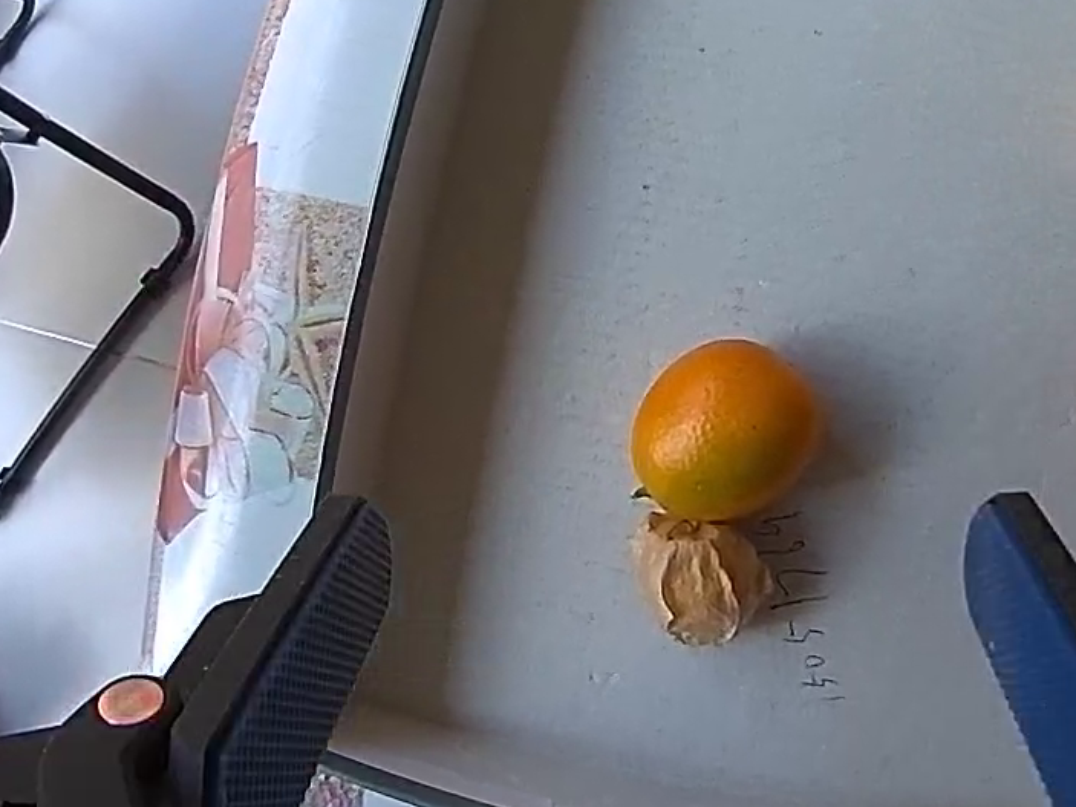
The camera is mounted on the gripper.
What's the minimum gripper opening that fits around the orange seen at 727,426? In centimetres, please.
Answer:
The real width of the orange seen at 727,426 is roughly 3.8 cm.
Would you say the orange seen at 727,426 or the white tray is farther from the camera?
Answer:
Between the white tray and the orange seen at 727,426, the one that lies farther from the camera is the white tray.
